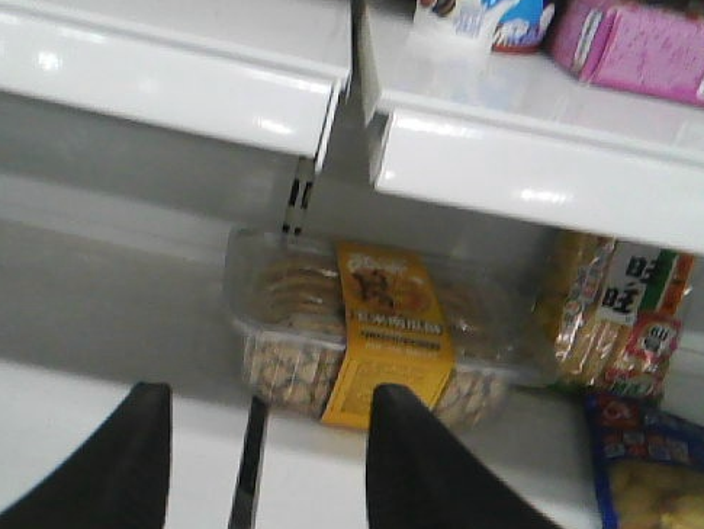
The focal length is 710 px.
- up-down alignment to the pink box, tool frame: 1.8 inches up
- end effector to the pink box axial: 8.8 inches
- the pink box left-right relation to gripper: Right
